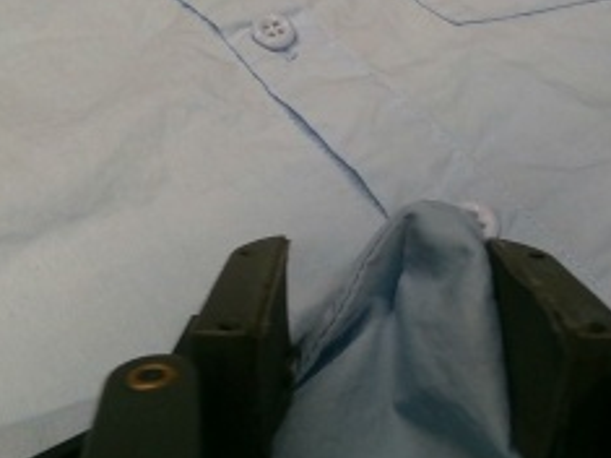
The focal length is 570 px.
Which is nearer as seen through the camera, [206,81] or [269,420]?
[269,420]

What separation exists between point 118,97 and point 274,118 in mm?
40

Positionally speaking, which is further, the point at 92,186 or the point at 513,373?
the point at 92,186

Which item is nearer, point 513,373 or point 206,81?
point 513,373

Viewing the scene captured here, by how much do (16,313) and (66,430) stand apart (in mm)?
28

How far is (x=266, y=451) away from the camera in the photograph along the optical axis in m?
0.074

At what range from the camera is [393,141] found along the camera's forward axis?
0.133 meters

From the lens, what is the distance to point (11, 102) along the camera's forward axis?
0.481ft

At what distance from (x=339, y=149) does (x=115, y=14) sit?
0.081 metres

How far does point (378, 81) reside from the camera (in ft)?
0.476

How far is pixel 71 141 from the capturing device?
138mm

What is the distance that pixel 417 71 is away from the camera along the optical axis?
0.147 m

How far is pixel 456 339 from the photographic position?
8.5 cm

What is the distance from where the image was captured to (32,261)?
0.395ft

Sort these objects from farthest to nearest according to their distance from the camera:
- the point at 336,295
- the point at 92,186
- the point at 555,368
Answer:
the point at 92,186, the point at 336,295, the point at 555,368

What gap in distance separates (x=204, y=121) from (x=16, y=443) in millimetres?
80

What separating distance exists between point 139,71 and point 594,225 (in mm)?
117

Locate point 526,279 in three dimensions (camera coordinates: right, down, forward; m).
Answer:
(0.032, 0.007, 0.080)

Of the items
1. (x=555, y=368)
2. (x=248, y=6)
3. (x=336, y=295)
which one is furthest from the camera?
(x=248, y=6)

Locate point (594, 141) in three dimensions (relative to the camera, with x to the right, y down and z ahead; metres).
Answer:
(0.069, -0.021, 0.131)

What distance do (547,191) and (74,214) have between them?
10.5 centimetres

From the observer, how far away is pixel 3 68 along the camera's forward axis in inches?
6.05

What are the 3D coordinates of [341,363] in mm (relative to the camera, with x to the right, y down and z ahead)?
(6, 22, 90)
